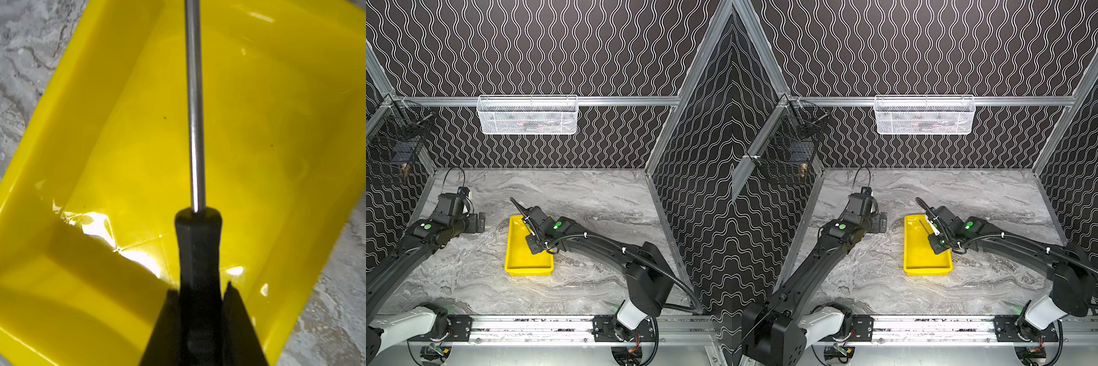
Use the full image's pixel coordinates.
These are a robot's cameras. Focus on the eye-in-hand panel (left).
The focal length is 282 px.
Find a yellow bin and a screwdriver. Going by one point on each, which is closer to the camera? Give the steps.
Yellow bin: pixel (57, 109), depth: about 16.7 cm
Screwdriver: pixel (197, 144), depth: about 9.3 cm
Compare the depths: 9.3 < 16.7
Closer: screwdriver
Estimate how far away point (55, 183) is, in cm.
20.1
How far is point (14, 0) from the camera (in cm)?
25.5
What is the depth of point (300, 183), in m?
0.22
